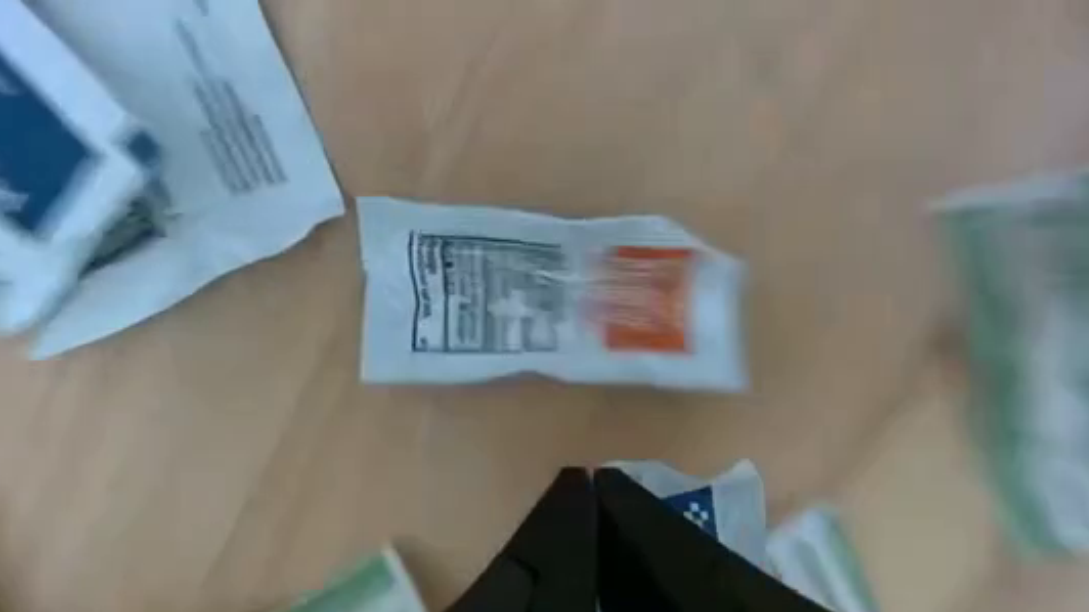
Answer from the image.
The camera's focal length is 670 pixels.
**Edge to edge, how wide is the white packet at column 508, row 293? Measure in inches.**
approximately 1.0 inches

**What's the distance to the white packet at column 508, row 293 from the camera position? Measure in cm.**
approximately 10.8 centimetres

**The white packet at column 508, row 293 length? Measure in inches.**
approximately 2.4 inches

